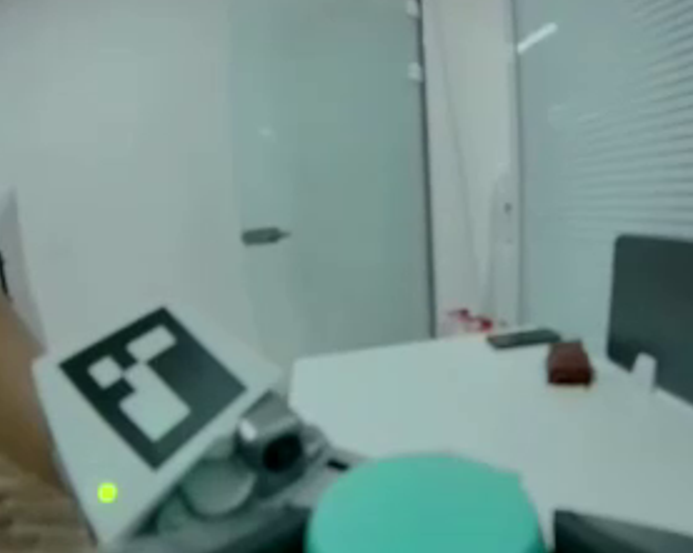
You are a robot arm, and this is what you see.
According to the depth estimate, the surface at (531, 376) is 0.607 meters from the camera.
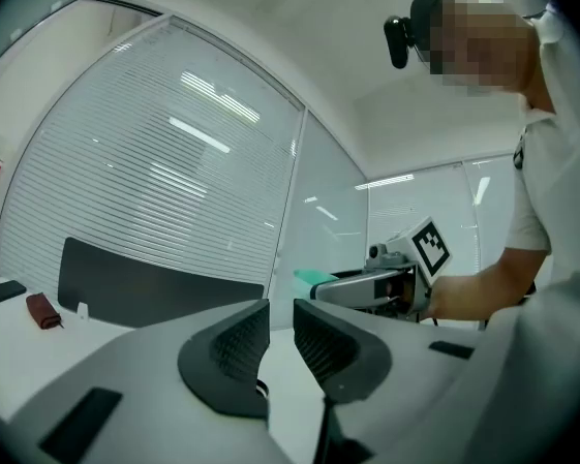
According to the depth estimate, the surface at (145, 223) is 0.429 meters from the camera.
